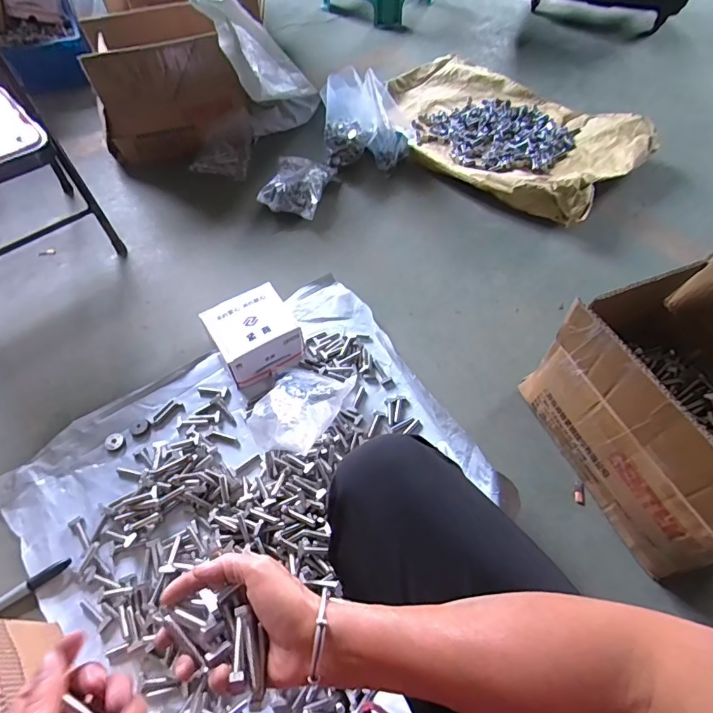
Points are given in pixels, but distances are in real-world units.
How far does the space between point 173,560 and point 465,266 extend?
31.14 inches

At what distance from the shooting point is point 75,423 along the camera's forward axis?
2.568ft

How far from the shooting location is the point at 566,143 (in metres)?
1.22

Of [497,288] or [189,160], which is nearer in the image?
[497,288]

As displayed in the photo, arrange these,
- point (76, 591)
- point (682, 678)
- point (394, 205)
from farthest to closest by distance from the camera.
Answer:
point (394, 205), point (76, 591), point (682, 678)

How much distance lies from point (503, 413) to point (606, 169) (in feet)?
2.38

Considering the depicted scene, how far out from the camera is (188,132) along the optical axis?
1.20m

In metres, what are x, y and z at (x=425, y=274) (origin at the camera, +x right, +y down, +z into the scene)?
(0.151, -0.179, 0.984)

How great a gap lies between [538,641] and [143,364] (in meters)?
0.80

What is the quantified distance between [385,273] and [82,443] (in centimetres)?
67.0

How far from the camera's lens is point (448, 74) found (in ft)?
4.70

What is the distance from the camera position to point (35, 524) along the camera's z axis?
700 mm

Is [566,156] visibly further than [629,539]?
Yes

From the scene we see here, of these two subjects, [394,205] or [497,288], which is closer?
[497,288]

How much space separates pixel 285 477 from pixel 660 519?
52.8 centimetres

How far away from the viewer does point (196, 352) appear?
87.7 cm

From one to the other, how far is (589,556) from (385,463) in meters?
0.46

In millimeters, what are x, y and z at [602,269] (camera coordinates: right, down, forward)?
(538, -191, 982)

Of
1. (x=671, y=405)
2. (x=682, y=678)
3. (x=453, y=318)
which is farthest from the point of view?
(x=453, y=318)

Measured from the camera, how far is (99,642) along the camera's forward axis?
609 millimetres

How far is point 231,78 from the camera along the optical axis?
109.4 centimetres

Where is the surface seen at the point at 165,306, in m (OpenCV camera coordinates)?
(-0.404, -0.105, 0.949)

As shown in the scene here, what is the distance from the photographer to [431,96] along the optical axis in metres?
1.40
